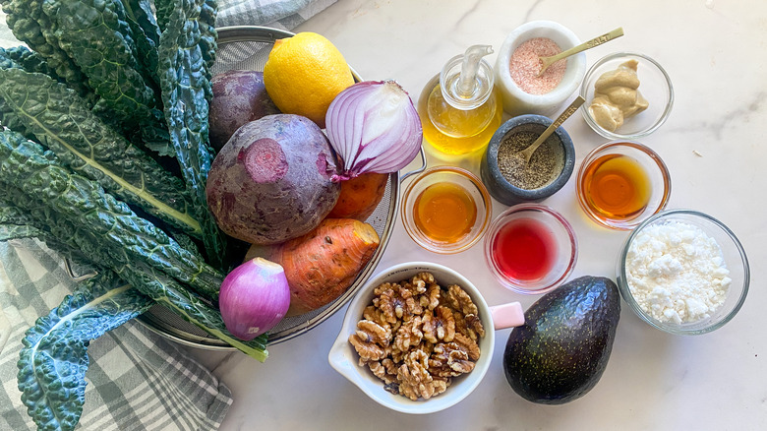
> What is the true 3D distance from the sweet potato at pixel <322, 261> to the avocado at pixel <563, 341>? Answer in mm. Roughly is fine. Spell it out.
One hundred ninety-six millimetres.
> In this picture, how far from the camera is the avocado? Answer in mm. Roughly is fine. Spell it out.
Five hundred fifty-two millimetres.
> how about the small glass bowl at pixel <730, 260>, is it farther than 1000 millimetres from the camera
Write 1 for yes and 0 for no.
0
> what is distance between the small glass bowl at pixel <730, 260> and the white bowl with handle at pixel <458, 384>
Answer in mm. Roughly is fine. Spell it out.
Two hundred fifty-five millimetres.
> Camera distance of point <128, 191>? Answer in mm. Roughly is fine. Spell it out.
Five hundred twenty millimetres.
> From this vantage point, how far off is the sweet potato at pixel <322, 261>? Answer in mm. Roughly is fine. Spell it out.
Five hundred eighteen millimetres.
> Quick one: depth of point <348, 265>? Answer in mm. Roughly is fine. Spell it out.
Five hundred twenty-four millimetres.
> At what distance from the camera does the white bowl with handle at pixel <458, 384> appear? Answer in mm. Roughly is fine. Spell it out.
Five hundred fifty millimetres.
